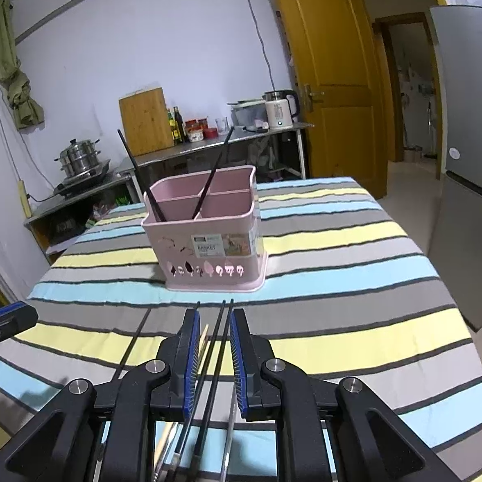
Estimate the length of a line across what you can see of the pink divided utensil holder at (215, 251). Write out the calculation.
Real span ≈ 17.1 cm
Edges: (195, 173), (211, 291)
Apparent span = √((211 − 195)² + (291 − 173)²) = 119 px
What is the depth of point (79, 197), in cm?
121.6
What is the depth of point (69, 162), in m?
1.252
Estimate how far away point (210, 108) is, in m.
1.548
